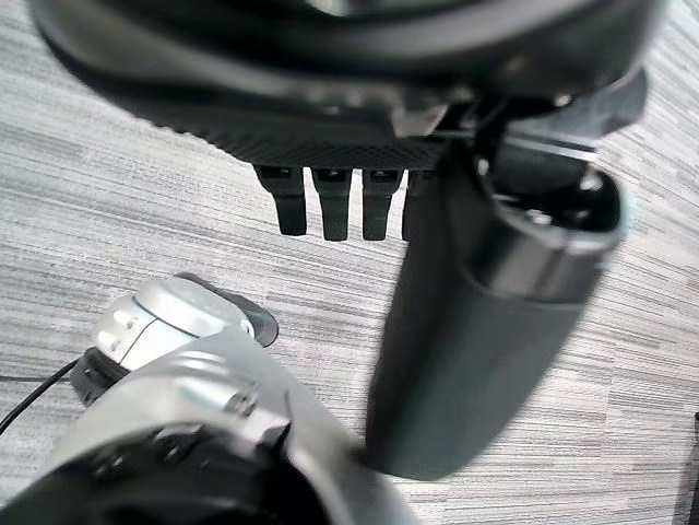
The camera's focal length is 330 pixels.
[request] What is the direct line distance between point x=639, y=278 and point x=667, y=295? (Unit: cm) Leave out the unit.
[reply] 13.3
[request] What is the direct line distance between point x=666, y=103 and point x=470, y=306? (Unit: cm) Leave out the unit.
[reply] 122.1
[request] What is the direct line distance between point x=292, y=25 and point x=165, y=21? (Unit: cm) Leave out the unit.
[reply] 1.7
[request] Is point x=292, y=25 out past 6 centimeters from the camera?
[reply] no
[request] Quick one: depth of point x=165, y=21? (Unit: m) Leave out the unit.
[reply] 0.044
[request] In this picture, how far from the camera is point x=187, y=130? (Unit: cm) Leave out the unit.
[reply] 6.1
